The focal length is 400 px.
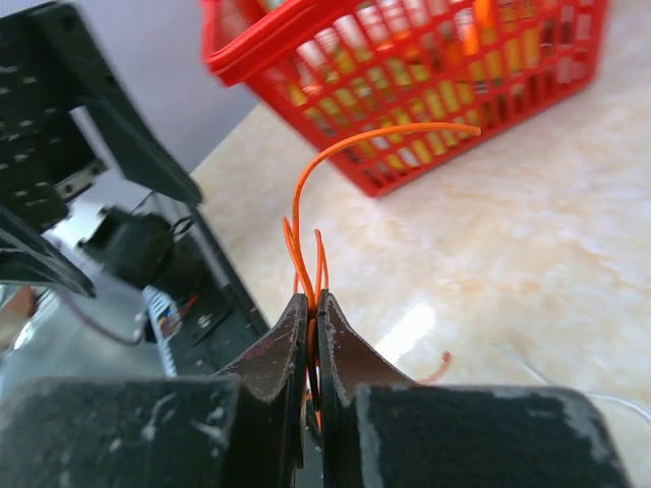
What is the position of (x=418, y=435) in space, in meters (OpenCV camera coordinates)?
(0.007, 0.015, 0.031)

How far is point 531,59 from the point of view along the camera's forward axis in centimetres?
34.0

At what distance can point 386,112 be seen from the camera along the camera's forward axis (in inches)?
13.93

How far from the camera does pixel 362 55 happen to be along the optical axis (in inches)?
11.98

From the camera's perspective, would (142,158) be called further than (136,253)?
No

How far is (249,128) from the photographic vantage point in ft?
2.31

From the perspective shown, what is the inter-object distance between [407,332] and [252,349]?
0.963 feet

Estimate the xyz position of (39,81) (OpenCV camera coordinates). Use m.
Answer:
(-0.153, -0.088, 0.210)

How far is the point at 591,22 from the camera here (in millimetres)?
328

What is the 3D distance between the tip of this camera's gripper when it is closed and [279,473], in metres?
0.09

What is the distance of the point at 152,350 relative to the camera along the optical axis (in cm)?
54.1

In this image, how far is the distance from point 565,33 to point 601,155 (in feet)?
0.36

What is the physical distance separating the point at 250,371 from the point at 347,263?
0.37 m

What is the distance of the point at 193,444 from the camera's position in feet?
0.10

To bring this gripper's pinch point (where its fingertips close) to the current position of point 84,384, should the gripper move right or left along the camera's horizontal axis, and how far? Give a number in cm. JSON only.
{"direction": "left", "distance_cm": 1.7}

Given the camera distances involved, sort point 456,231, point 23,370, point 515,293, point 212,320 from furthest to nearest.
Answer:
point 23,370 > point 212,320 > point 456,231 > point 515,293

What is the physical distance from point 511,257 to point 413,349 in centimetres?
11.8

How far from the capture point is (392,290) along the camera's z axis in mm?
396

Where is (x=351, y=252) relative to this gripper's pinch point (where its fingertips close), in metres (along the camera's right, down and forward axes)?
(0.033, -0.014, 0.297)

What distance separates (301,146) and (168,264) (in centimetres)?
25.4

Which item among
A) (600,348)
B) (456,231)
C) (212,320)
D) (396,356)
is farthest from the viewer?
(212,320)

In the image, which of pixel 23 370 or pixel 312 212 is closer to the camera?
pixel 312 212

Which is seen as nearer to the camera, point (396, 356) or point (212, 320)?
point (396, 356)

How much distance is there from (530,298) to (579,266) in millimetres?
45

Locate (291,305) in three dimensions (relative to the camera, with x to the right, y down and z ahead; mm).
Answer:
(-11, 19, 127)

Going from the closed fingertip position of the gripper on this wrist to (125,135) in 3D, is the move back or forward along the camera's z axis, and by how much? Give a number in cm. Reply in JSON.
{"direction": "forward", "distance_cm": 7.3}

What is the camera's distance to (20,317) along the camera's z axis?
0.77m
